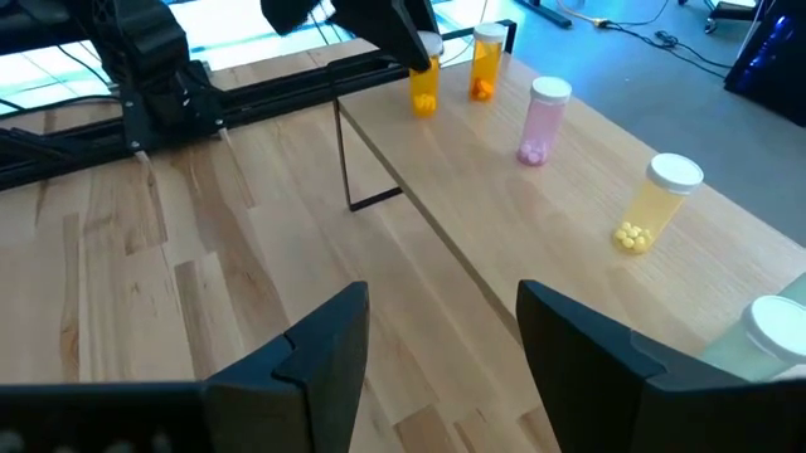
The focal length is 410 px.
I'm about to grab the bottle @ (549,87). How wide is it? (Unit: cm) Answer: 2.4
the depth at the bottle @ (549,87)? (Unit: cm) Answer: 27.4
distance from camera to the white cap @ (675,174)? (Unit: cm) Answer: 21.5
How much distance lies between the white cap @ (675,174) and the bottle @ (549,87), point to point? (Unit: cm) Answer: 10.0
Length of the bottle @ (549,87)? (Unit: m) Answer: 0.065
